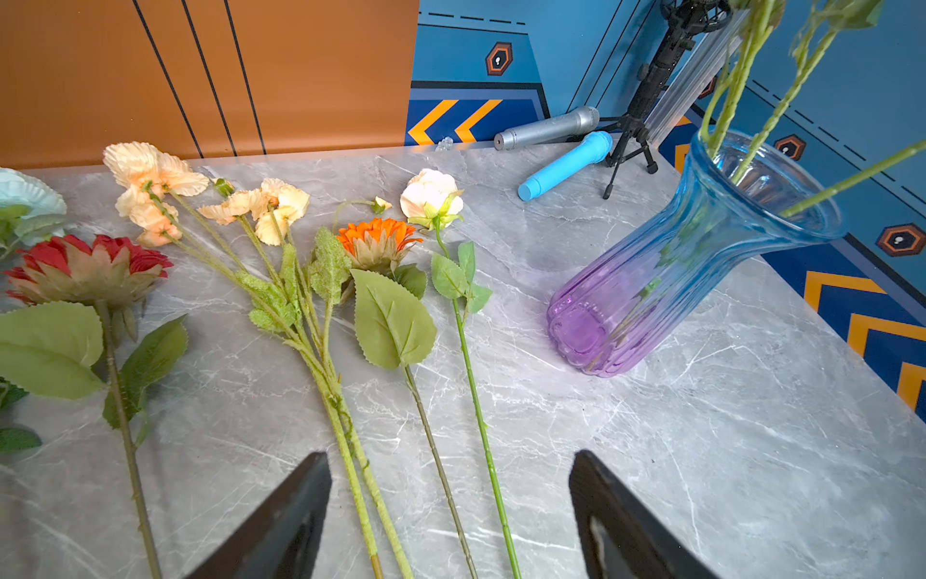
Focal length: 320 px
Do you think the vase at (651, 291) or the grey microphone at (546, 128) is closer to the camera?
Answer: The vase
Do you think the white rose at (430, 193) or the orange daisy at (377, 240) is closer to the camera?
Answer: The orange daisy
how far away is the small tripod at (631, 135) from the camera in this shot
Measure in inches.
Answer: 21.4 in
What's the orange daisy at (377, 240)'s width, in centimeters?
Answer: 6.3 cm
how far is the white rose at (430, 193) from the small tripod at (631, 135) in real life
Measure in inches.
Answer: 15.2 in
